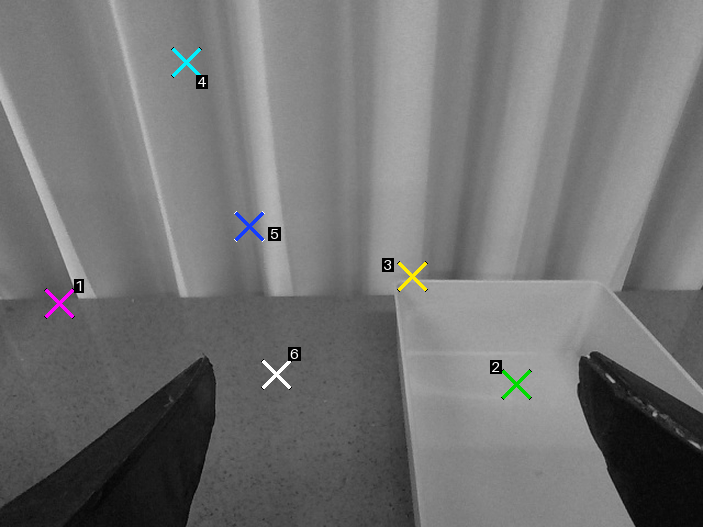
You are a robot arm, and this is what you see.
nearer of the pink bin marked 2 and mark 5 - the pink bin marked 2
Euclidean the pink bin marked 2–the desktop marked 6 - 285 mm
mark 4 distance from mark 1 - 419 mm
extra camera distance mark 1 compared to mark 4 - 137 mm
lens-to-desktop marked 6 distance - 530 mm
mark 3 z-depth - 680 mm
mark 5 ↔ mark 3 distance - 261 mm
